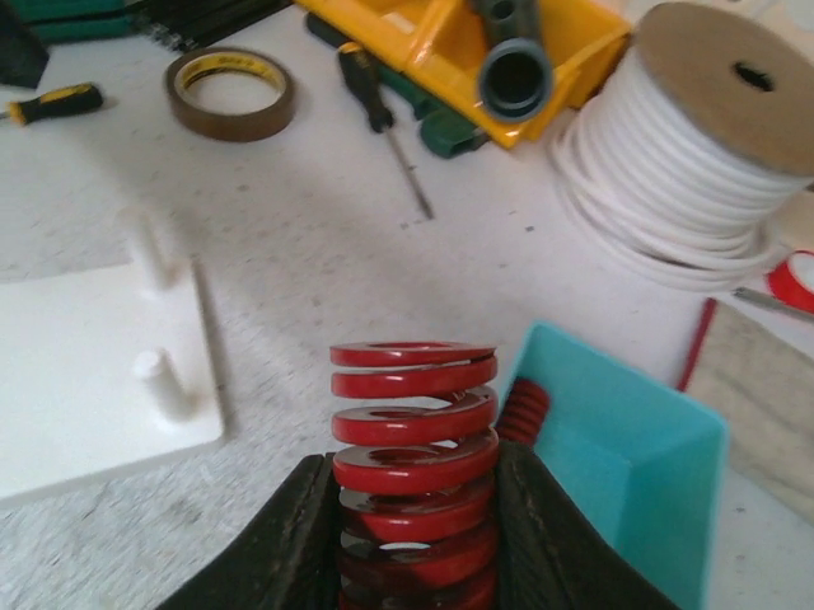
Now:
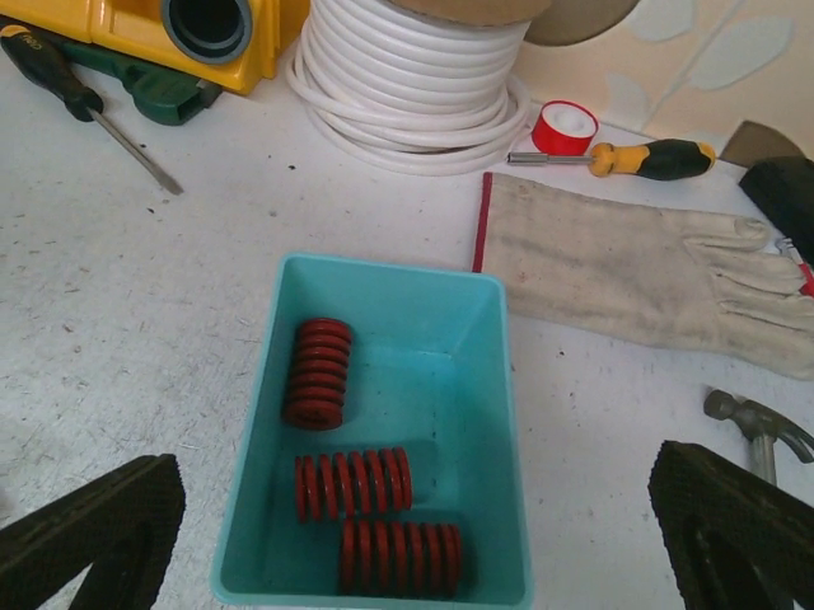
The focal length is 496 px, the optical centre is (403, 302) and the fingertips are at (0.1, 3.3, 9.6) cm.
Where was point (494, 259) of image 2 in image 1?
[700, 388]
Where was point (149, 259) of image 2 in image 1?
[391, 267]
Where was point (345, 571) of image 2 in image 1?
out of view
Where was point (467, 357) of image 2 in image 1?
[653, 475]
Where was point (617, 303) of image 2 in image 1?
out of view
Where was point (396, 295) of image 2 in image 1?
[612, 392]
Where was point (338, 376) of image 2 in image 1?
[531, 441]
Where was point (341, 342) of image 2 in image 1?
[541, 410]
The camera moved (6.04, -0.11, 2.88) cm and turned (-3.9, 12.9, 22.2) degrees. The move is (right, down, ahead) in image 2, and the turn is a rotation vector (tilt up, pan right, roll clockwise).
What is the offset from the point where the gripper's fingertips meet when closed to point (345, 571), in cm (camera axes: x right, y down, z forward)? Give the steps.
Same point in image 1: out of view, so can't triangulate
Estimated depth ≈ 19.3 cm
Right of the camera = (x − centre x) × depth ÷ focal length = (345 − 403) × 19.3 ÷ 496 = -2.3 cm
Down from the camera = (y − centre y) × depth ÷ focal length = (571 − 302) × 19.3 ÷ 496 = 10.5 cm
Offset = (right, down, depth) − fingertips = (-2.3, 10.5, 19.3) − (0.1, 3.3, 9.6) = (-2.4, 7.2, 9.7) cm
Between the fingers? no
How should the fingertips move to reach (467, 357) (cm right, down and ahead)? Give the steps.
Same point in image 1: (653, 475)
Lens distortion: small
Without the rotation = (653, 475) rotated by (3.9, -12.9, -22.2) degrees = (560, 350)
Parallax in x = 560 − 467 = 93 px
Pixels from centre = 560 − 403 = 157 px
Depth = (focal length × move right − pixels from centre × move ahead) ÷ parallax = (496 × 6.04 − 157 × 2.88) ÷ 93 = (2995.84 − 452.16) ÷ 93 = 2543.68 ÷ 93 = 27.4 cm
Right of the camera = (x − centre x) × depth ÷ focal length = (467 − 403) × 27.4 ÷ 496 = 3.5 cm
Down from the camera = (y − centre y) × depth ÷ focal length = (357 − 302) × 27.4 ÷ 496 = 3.0 cm
Offset = (right, down, depth) − fingertips = (3.5, 3.0, 27.4) − (0.1, 3.3, 9.6) = (3.4, -0.3, 17.8) cm
Between the fingers? no
